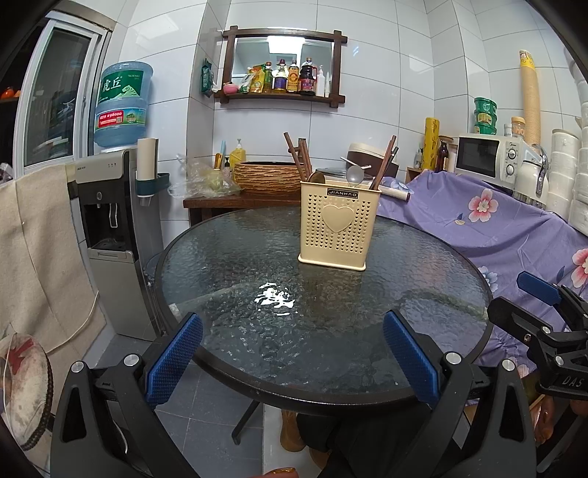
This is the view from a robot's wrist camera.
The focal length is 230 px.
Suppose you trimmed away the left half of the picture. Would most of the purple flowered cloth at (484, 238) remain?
yes

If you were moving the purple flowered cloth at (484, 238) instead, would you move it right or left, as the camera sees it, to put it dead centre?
left

